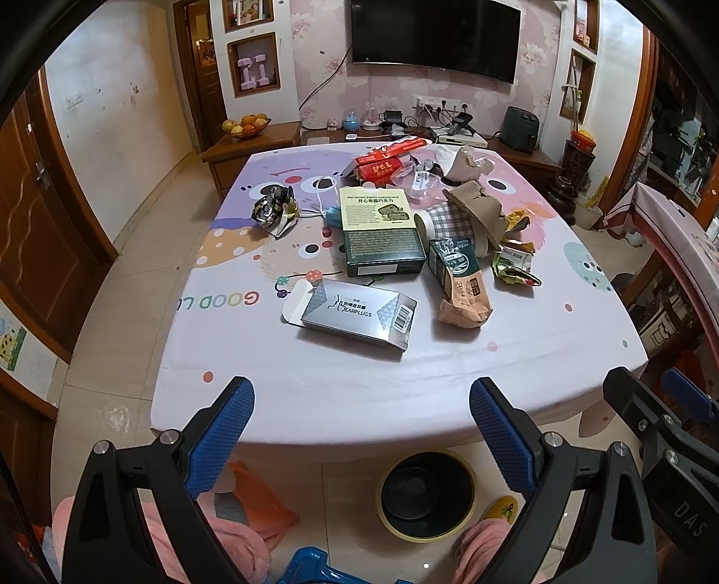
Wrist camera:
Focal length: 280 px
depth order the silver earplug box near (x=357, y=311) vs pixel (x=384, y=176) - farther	Pixel (x=384, y=176)
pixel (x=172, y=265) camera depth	129.9 cm
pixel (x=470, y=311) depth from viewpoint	25.2 cm
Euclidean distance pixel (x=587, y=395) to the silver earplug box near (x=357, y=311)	29.4 cm
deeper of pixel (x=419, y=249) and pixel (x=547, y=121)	Pixel (x=547, y=121)
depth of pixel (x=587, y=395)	23.3 cm
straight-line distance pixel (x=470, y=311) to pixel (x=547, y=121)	218.7 cm
